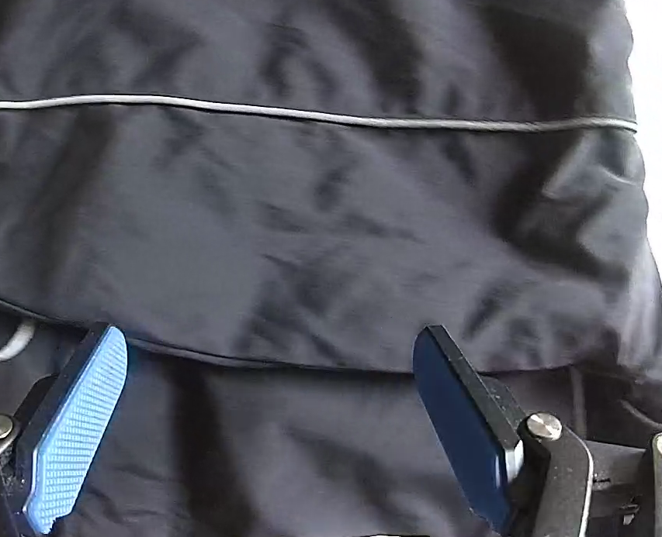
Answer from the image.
Prompt: How much distance separates the camera from the point at [39, 428]?
Response: 6.6 centimetres

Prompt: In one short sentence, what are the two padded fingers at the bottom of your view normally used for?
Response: They are used for gripping and picking up objects.

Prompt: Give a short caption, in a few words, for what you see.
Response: Dark fabric item with pale piping

Prompt: How far is the spot at pixel [275, 17] from me, looking through this camera?
Response: 15.4 centimetres

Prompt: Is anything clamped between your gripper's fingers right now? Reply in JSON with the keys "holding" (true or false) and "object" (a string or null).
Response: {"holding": false, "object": null}

